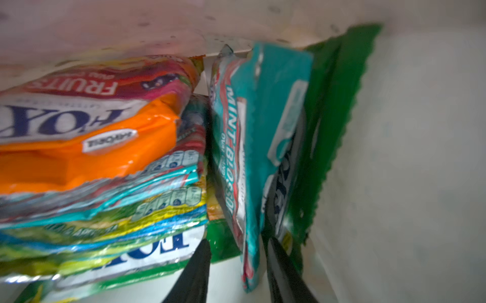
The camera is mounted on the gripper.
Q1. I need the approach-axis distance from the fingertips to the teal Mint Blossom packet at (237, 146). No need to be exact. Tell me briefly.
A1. 9 mm ahead.

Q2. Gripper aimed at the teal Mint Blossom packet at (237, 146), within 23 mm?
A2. no

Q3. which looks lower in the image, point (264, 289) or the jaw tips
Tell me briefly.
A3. In the image, point (264, 289) appears lower than the jaw tips.

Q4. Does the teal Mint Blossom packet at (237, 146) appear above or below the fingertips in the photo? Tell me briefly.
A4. The teal Mint Blossom packet at (237, 146) appears above the fingertips in the photo.

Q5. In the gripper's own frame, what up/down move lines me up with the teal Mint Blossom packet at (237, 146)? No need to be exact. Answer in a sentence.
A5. It's 54 mm up.

